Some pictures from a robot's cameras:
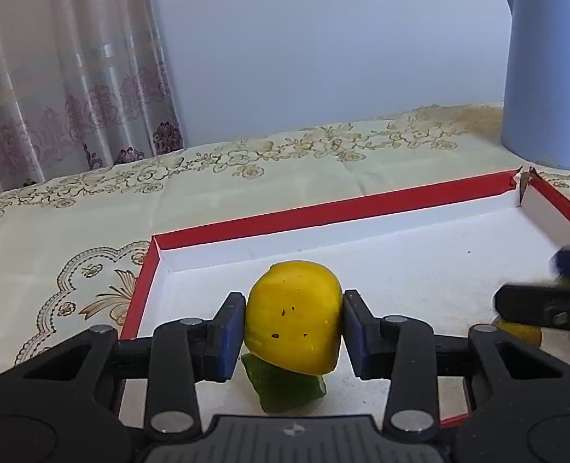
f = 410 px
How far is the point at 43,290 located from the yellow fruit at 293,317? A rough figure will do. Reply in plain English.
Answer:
Around 29 cm, point to point.
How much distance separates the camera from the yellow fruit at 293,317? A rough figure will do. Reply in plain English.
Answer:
Close to 14 cm.
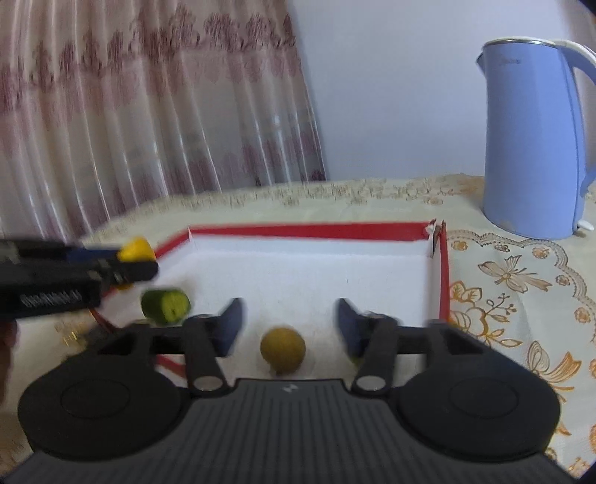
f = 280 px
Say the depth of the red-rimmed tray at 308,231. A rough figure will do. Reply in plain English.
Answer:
The camera is 29 cm from the red-rimmed tray at 308,231.
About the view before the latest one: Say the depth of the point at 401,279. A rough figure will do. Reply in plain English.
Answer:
Around 28 cm.
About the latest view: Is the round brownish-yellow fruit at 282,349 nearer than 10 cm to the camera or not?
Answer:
No
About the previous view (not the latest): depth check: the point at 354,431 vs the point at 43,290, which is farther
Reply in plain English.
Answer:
The point at 43,290.
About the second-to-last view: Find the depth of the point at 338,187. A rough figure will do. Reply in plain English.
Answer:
I'd say 41 cm.
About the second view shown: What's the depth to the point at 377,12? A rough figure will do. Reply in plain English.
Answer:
About 75 cm from the camera.
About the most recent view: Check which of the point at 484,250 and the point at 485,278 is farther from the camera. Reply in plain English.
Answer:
That's the point at 484,250.
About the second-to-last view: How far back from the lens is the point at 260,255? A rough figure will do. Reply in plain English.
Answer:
Somewhere near 32 cm.
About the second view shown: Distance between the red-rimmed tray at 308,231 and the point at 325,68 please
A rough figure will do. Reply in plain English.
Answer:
The distance is about 108 cm.
